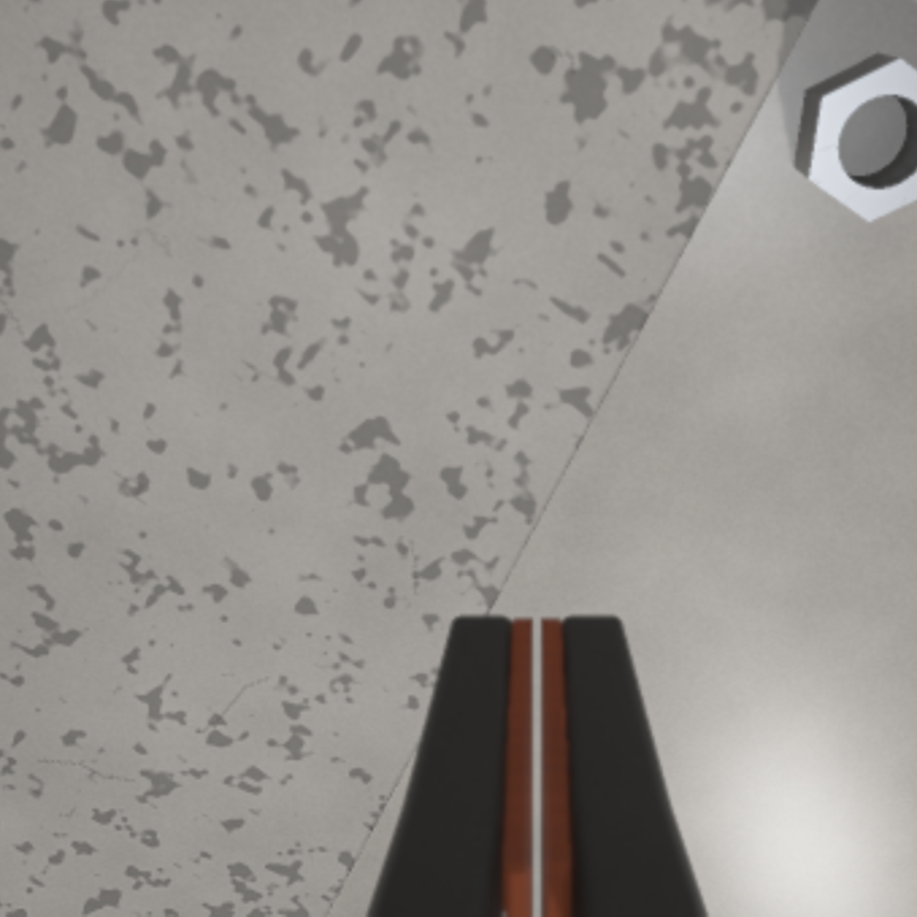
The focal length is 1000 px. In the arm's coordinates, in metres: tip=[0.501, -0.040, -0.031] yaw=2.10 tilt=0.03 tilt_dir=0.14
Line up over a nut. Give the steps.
Nut: at (915, 150)
Spot straight below the gripper: (540, 411)
Offset right in the image ~ 0.054 m
Offset up in the image ~ 0.044 m
Image right, in the arm's axes = (cos(yaw), sin(yaw)) = (cos(2.10), sin(2.10)) = (-0.505, 0.863)
Image up, in the arm's axes = (-sin(yaw), cos(yaw)) = (-0.863, -0.505)
Move = offset right * image right + offset up * image up = 0.054 * (-0.505, 0.863) + 0.044 * (-0.863, -0.505) = (-0.065, 0.024) m
Target = tip + move = (0.501, -0.040) + (-0.065, 0.024) = (0.436, -0.016) m
Length of the move = sqrt((-0.065)**2 + 0.024**2) = 0.069 m
Lined up before the move (within 0.02 m)? 0.069 >= 0.02, so no
